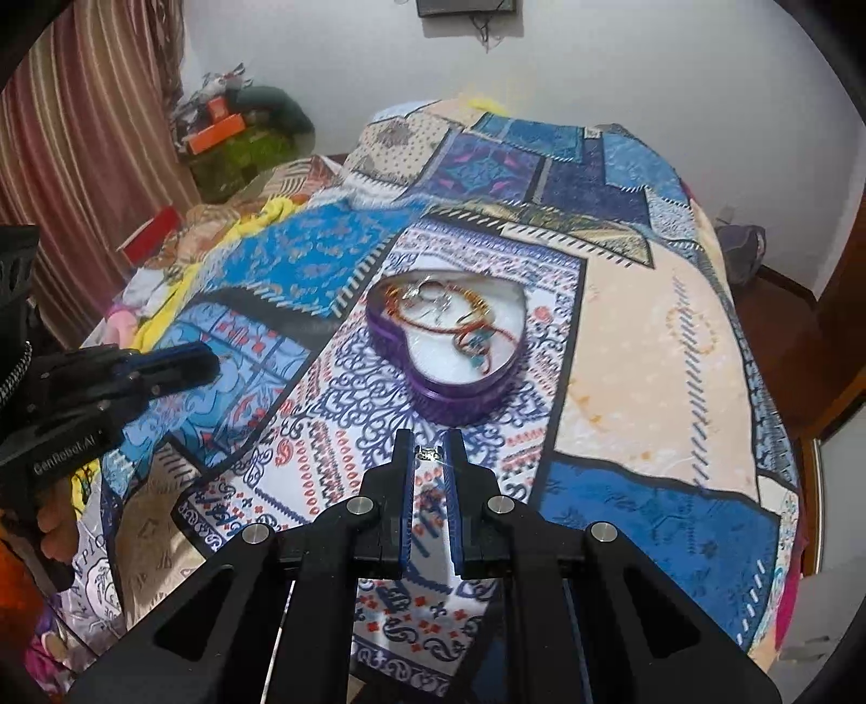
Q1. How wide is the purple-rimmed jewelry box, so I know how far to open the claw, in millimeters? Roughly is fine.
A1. 91 mm.

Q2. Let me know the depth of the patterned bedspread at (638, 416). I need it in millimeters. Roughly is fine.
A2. 176 mm.

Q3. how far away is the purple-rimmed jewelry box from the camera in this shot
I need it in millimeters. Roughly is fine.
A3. 169 mm.

